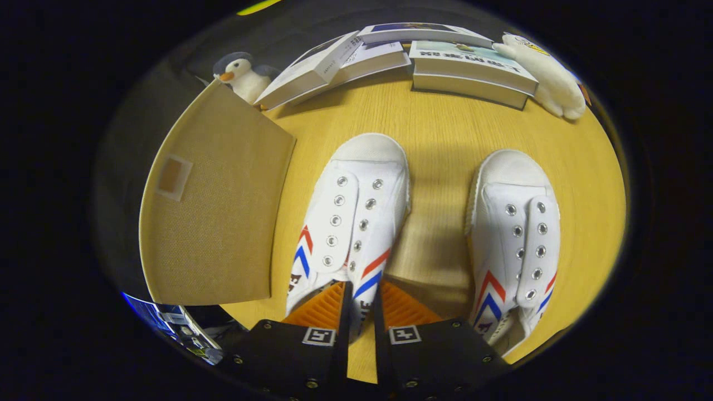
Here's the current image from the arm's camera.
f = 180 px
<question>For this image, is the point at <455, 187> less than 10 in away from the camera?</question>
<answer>yes</answer>
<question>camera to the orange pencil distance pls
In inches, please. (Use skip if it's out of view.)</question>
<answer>skip</answer>
